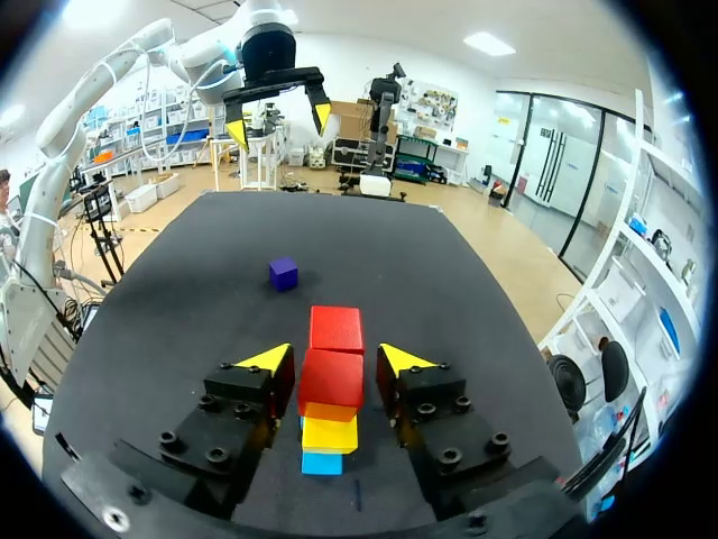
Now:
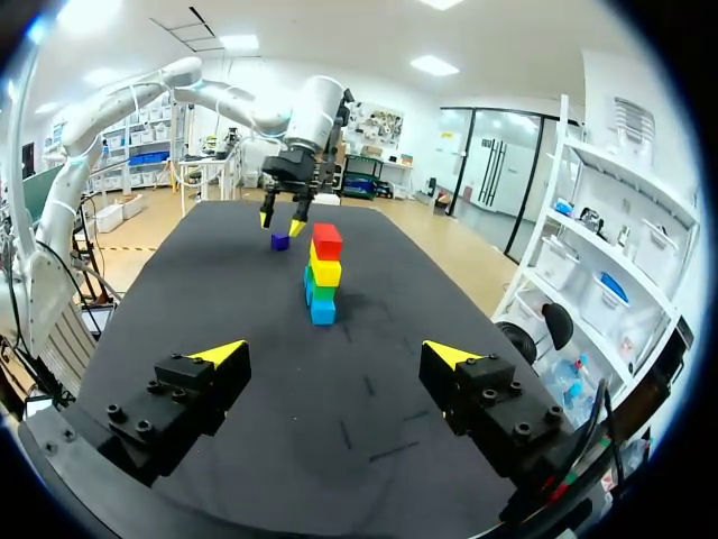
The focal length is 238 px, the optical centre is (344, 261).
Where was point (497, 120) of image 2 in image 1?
[555, 109]
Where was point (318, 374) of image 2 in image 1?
out of view
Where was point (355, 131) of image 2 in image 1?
[407, 111]
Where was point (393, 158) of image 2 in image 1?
[447, 141]
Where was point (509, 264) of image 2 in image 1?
[563, 270]
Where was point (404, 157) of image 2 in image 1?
[459, 141]
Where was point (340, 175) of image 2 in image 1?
[391, 156]
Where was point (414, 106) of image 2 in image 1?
[469, 86]
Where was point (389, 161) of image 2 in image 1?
[444, 144]
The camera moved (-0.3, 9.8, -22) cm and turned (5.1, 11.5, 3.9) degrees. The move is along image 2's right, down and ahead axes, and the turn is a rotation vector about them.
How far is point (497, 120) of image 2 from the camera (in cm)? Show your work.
Match in image 1: (555, 109)
Lens distortion: too large to triangulate
Depth ≈ 288.2 cm
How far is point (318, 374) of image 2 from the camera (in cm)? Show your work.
Match in image 1: out of view, so can't triangulate
Depth ≈ 26.0 cm
